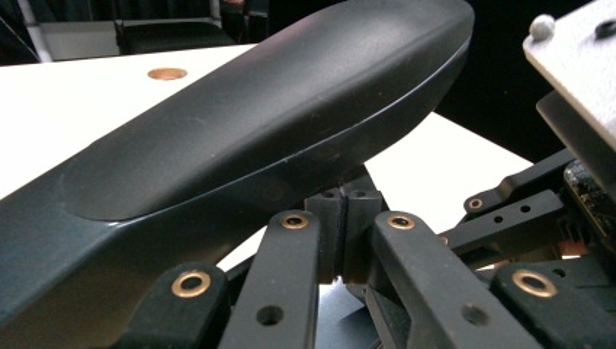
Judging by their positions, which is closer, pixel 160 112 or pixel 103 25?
pixel 160 112

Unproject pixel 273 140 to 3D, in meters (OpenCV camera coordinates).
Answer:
(-0.008, -0.008, 0.074)

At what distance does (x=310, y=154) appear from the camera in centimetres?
7.9

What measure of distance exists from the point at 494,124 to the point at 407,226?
1045 mm

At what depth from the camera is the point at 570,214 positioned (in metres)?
0.107

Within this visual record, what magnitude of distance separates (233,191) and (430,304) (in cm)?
4.9

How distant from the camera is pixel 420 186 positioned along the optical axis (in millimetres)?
265

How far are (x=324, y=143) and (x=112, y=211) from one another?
0.052m

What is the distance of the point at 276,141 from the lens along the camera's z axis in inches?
2.94

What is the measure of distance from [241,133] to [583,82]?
3.13 inches

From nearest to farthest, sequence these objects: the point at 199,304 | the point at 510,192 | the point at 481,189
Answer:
the point at 199,304
the point at 510,192
the point at 481,189

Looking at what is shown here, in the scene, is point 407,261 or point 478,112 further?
point 478,112

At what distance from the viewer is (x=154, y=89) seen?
364mm

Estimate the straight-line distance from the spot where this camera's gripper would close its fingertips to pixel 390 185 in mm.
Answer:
163

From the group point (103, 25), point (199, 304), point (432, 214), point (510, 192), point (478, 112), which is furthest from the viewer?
point (103, 25)

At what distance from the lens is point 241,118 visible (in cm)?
7.7

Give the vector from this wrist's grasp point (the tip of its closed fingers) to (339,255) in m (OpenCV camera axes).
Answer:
(-0.001, 0.020, -0.024)

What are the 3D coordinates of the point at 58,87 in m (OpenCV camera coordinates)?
(-0.273, -0.095, 0.343)

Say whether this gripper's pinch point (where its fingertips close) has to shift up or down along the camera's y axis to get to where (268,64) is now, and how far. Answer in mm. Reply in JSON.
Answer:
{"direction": "up", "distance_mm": 32}

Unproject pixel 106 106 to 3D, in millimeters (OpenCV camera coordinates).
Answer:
(-206, -69, 321)

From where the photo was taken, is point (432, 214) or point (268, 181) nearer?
point (268, 181)

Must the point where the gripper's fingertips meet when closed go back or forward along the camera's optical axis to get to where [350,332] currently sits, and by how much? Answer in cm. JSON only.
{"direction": "forward", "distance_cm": 4.9}

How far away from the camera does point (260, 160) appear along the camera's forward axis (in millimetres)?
75

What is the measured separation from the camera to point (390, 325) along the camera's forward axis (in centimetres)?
7.0

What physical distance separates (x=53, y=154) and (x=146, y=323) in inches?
10.80

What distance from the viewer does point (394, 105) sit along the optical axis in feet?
0.266
